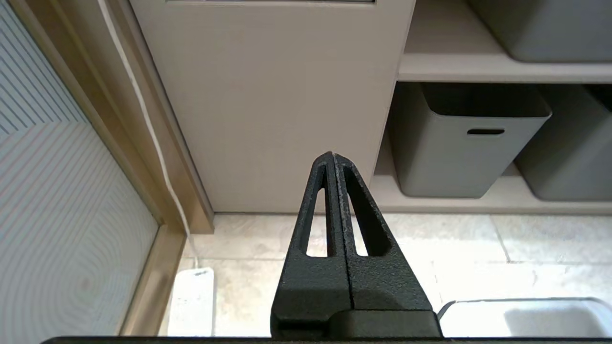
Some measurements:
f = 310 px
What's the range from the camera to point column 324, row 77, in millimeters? About 536 mm.
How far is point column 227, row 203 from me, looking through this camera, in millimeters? About 832 mm.
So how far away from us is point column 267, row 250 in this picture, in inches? About 32.3 in.
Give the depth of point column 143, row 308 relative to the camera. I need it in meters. About 0.634 m.
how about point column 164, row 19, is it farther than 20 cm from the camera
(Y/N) Y.
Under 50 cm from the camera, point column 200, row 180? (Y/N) N.
